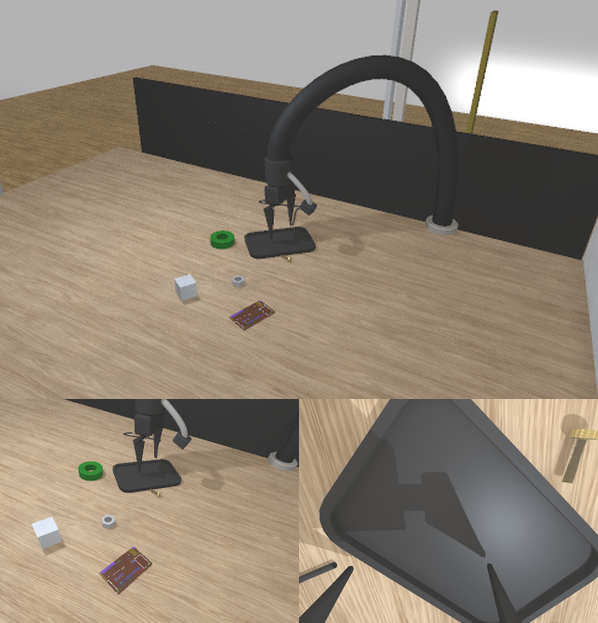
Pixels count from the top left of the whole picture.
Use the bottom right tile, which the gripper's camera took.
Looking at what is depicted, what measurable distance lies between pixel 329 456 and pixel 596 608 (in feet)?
0.777

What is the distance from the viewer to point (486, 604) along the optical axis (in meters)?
0.152

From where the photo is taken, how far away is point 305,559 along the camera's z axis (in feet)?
0.452

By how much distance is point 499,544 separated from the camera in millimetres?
130

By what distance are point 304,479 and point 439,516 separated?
0.087 metres

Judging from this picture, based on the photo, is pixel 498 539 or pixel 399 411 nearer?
pixel 399 411

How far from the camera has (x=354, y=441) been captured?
0.106 metres

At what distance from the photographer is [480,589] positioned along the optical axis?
5.76 inches

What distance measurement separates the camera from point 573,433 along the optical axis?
9.8 cm

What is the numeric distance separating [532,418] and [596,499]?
6.9 centimetres

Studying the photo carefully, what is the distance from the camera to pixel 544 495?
112 mm

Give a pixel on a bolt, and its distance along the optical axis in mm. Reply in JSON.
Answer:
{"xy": [578, 451], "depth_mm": 101}

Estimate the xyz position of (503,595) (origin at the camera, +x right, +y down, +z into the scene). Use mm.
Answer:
(30, 46, 100)

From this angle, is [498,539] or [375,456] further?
[498,539]

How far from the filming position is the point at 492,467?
0.109m

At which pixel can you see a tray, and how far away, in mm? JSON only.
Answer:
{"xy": [457, 514], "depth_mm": 121}

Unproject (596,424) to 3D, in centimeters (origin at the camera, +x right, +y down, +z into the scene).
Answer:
(8.4, -4.9, 10.4)

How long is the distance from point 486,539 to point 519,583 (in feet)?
0.162
